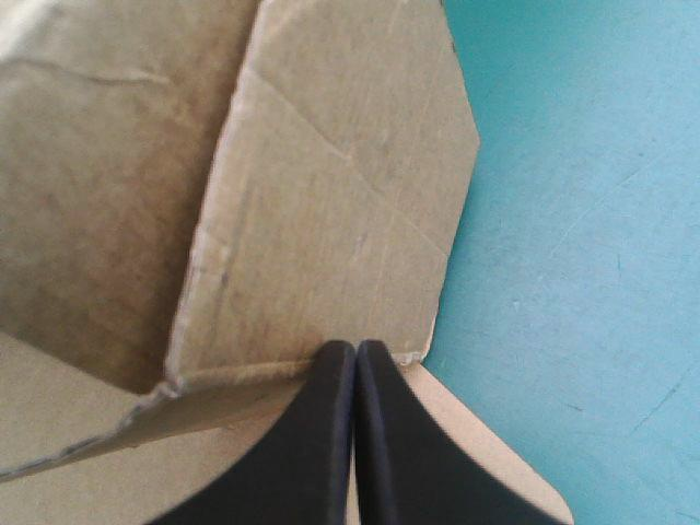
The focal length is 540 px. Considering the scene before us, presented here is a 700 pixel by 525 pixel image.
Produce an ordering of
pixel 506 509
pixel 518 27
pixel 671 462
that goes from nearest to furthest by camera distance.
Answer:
pixel 506 509
pixel 671 462
pixel 518 27

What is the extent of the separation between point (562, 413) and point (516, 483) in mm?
34

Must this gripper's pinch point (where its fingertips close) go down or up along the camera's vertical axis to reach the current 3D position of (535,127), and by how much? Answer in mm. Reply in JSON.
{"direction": "up", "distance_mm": 88}

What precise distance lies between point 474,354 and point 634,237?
0.09m

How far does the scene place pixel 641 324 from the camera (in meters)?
0.23

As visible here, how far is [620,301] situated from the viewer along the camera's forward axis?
0.24 metres

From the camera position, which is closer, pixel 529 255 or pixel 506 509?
pixel 506 509

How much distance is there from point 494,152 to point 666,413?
0.14 m

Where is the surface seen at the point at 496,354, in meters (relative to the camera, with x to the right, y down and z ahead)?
(0.066, 0.053, 0.242)

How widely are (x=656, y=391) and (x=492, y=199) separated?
0.354 feet

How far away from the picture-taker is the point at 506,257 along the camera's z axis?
0.840 ft

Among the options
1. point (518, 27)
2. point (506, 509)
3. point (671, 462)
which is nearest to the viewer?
point (506, 509)

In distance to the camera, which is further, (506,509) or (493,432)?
(493,432)

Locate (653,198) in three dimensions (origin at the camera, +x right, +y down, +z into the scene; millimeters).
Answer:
(139, -18, 250)

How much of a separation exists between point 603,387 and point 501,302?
0.05m

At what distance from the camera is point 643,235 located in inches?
9.66

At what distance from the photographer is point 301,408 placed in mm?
89

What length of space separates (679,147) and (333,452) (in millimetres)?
249

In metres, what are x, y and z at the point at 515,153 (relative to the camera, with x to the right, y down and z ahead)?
(0.084, -0.042, 0.273)

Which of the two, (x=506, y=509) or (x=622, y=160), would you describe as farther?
(x=622, y=160)

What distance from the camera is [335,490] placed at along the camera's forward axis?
66 mm

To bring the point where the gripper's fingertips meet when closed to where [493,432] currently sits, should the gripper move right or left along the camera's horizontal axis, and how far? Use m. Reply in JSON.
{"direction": "right", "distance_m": 0.060}

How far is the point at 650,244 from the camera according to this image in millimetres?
243

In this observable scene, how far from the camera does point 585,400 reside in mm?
228

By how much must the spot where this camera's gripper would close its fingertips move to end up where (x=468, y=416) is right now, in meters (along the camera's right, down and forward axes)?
(0.050, 0.045, 0.113)

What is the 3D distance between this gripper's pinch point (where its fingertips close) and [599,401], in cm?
15.1

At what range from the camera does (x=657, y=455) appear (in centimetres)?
21.5
